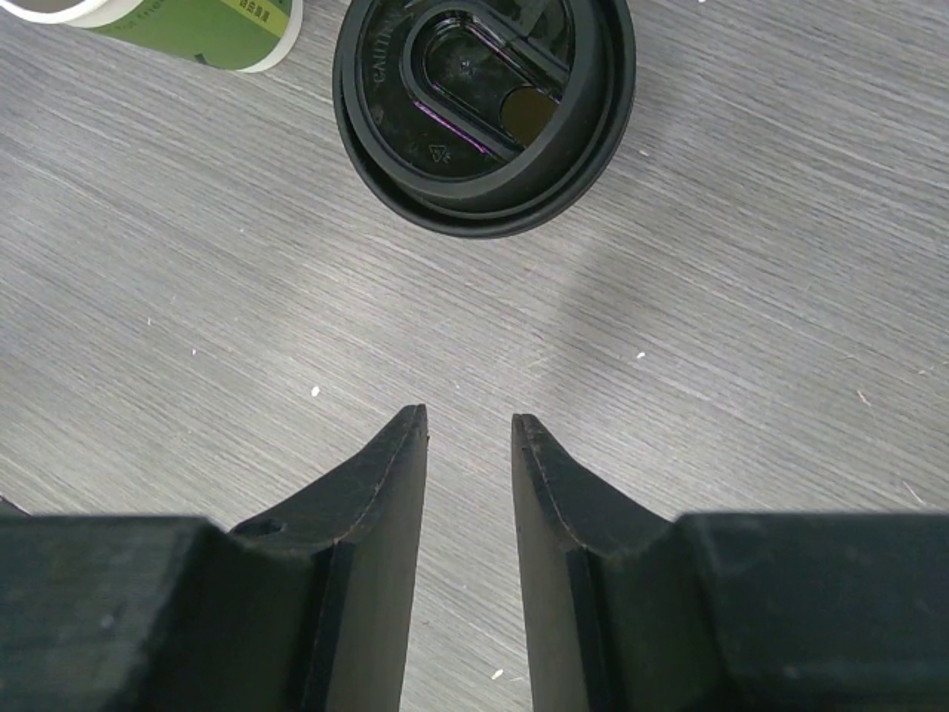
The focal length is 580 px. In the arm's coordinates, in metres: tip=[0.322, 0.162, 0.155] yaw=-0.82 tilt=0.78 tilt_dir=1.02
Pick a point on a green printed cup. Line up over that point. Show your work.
Green printed cup: pixel (242, 36)
Where the gripper would land: (544, 358)
Gap right in the picture ≈ -0.132 m
Gap up in the picture ≈ 0.145 m
Picture right, in the arm's axes = (cos(yaw), sin(yaw)) = (cos(-0.82), sin(-0.82)) = (0.682, -0.731)
Picture up, in the arm's axes = (-sin(yaw), cos(yaw)) = (0.731, 0.682)
Move = gap right × picture right + gap up × picture up = -0.132 × (0.682, -0.731) + 0.145 × (0.731, 0.682) = (0.016, 0.195) m
New position = tip + move = (0.322, 0.162) + (0.016, 0.195) = (0.338, 0.357) m
Length of the move = √(0.016² + 0.195²) = 0.196 m
Already lined up (within 0.02 m)? 0.196 ≥ 0.02, so no
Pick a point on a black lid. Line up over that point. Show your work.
Black lid: pixel (482, 110)
Where the gripper would land: (544, 358)
Gap right in the picture ≈ -0.001 m
Gap up in the picture ≈ 0.083 m
Picture right, in the arm's axes = (cos(yaw), sin(yaw)) = (cos(-0.82), sin(-0.82)) = (0.682, -0.731)
Picture up, in the arm's axes = (-sin(yaw), cos(yaw)) = (0.731, 0.682)
Move = gap right × picture right + gap up × picture up = -0.001 × (0.682, -0.731) + 0.083 × (0.731, 0.682) = (0.060, 0.057) m
New position = tip + move = (0.322, 0.162) + (0.060, 0.057) = (0.382, 0.219) m
Length of the move = √(0.060² + 0.057²) = 0.083 m
Already lined up (within 0.02 m)? 0.083 ≥ 0.02, so no
